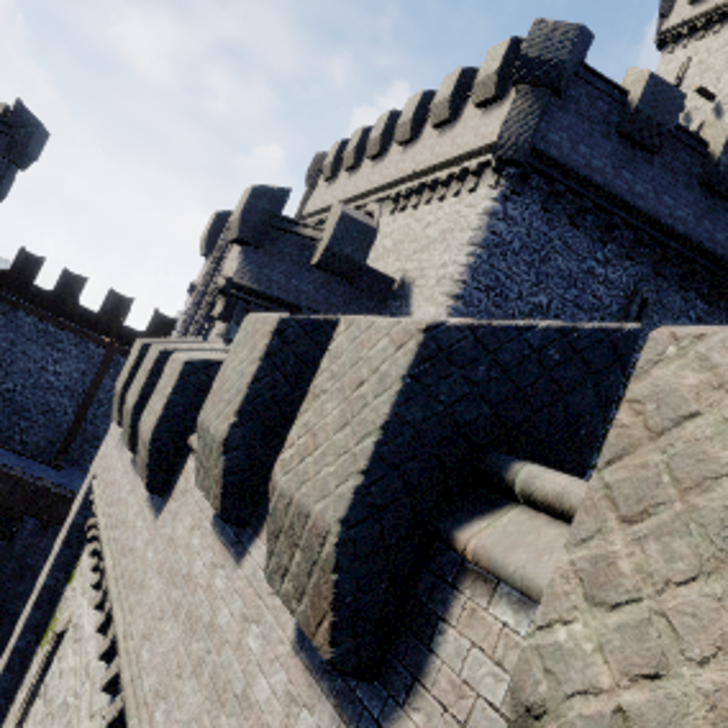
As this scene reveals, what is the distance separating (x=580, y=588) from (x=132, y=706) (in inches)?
276

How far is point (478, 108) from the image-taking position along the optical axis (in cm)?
2451

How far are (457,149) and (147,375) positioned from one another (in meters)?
14.6

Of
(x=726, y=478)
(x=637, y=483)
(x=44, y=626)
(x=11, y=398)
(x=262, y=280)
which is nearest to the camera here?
(x=726, y=478)

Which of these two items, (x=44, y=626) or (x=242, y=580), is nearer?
(x=242, y=580)

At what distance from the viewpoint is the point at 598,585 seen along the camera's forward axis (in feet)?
7.85

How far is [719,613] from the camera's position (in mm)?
2019

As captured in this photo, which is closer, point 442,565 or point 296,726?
point 442,565

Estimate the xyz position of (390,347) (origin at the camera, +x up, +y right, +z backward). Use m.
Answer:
(0.10, 0.13, -4.48)

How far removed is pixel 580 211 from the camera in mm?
22770

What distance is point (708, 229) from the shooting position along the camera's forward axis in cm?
2395

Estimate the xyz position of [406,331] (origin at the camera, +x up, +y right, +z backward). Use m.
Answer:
(0.18, 0.21, -4.38)

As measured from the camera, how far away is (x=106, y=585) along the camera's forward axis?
41.0ft

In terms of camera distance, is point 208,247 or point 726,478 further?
point 208,247

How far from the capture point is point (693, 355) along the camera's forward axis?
2.44 metres

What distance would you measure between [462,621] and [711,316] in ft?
75.8

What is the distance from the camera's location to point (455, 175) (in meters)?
24.4

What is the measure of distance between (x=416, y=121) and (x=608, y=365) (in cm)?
2575

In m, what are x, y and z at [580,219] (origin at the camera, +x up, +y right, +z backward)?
(4.06, 5.89, -22.83)

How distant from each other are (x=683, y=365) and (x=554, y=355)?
202cm

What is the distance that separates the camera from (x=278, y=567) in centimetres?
509

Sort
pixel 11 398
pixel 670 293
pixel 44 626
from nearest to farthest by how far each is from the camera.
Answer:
pixel 44 626
pixel 670 293
pixel 11 398

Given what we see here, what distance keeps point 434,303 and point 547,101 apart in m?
6.11
